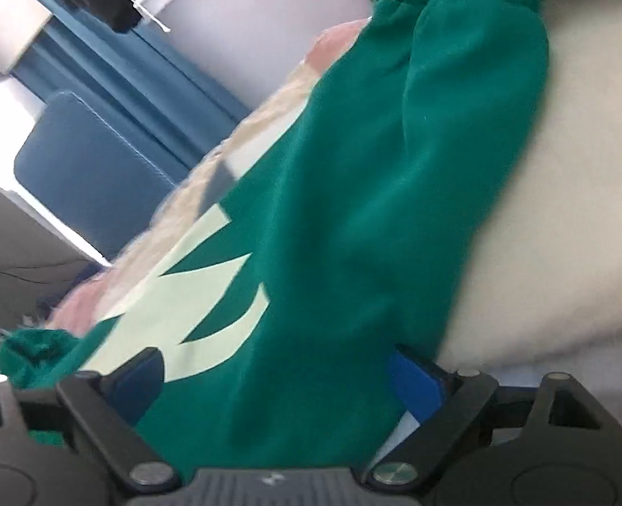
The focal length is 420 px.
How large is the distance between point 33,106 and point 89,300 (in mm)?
1485

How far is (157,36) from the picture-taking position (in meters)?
1.78

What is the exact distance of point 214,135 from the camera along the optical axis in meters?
1.98

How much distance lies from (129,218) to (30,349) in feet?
2.85

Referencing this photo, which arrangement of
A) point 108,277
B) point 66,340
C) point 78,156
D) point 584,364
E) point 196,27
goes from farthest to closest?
point 196,27, point 78,156, point 108,277, point 66,340, point 584,364

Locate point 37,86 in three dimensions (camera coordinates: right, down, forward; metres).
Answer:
(-1.364, -0.866, 1.668)

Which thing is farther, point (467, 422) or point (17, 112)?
point (17, 112)

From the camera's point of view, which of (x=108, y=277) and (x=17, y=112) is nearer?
(x=108, y=277)

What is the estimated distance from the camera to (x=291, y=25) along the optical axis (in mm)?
1974

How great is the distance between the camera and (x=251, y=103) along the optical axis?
2.13 metres

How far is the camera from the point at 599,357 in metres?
0.11

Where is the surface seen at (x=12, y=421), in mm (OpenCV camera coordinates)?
(-57, 32, 60)

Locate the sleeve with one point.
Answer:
(342, 222)

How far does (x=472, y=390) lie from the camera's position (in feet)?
0.28

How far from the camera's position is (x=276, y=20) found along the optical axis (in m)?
1.95

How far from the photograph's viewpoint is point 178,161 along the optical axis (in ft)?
6.38

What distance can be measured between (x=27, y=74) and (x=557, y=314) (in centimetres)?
236.0

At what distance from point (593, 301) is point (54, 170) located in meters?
1.43
